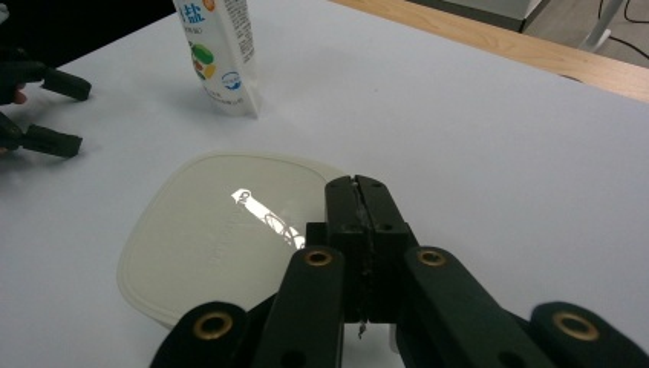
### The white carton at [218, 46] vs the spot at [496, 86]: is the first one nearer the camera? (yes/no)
Yes

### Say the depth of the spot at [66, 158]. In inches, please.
About 12.6 inches

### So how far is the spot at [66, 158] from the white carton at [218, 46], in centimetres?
About 18.9 centimetres

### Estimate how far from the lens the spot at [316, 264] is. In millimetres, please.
About 70 millimetres

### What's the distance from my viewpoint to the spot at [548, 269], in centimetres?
About 21.9 centimetres

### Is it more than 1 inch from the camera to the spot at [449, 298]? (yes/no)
Yes

